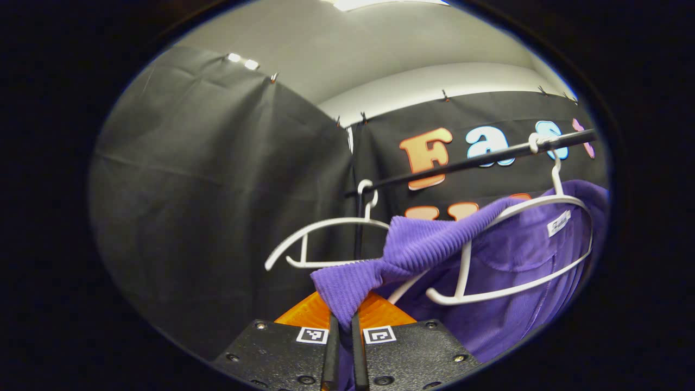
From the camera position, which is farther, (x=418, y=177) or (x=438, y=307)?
(x=418, y=177)

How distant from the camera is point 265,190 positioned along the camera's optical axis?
0.531 m

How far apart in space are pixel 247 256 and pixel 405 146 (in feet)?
2.783

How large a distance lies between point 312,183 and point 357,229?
18.09 inches

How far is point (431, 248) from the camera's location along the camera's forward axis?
0.101m

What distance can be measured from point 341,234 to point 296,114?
2.245 ft

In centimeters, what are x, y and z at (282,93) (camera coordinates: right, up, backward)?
(-30.1, 55.6, -63.6)

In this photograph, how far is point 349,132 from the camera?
1.105 meters

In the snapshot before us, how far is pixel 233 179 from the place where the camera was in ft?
1.431

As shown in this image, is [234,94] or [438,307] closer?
[438,307]

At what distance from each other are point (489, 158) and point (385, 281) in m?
0.211

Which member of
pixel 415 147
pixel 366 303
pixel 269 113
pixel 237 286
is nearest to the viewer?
pixel 366 303

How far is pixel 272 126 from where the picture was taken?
1.917ft

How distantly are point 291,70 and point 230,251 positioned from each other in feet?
5.804

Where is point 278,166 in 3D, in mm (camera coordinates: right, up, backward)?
(-250, 130, -589)

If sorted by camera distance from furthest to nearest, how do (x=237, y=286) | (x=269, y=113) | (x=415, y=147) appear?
(x=415, y=147) > (x=269, y=113) > (x=237, y=286)

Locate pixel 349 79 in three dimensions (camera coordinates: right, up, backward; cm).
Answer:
(2.8, 144.8, -145.1)

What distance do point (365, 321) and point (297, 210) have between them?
589 millimetres

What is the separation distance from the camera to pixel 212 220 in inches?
14.37

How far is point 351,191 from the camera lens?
391mm

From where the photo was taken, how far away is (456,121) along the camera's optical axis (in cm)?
63.9

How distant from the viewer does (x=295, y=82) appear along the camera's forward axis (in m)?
1.363

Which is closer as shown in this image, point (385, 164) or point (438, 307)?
point (438, 307)
